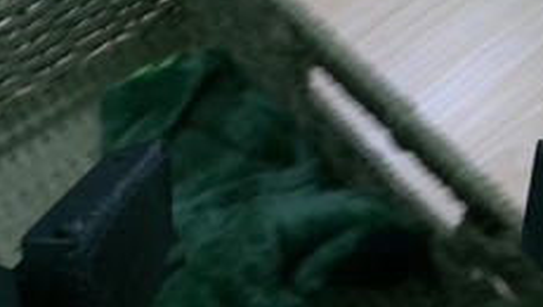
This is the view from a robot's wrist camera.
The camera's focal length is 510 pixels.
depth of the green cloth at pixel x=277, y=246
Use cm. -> 17.9 centimetres
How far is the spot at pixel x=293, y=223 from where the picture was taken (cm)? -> 18.0 centimetres
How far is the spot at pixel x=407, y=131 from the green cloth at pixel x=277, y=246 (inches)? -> 2.4 inches
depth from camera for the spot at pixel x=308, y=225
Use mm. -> 181 millimetres
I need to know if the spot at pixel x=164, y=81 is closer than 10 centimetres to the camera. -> no
